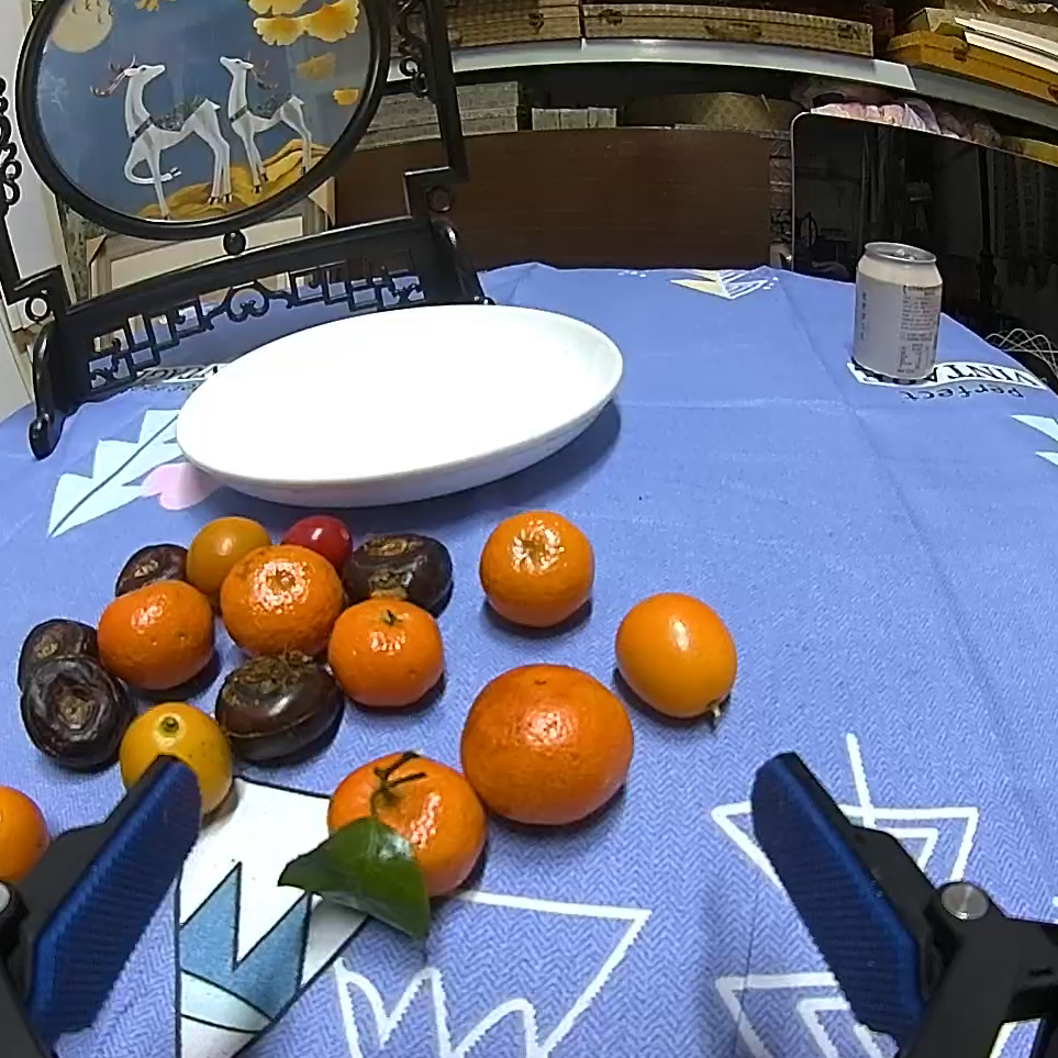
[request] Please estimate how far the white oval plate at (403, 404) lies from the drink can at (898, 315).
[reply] 33.4 cm.
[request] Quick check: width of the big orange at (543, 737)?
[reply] 4.3 cm.
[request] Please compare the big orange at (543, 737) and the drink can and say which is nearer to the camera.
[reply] The big orange.
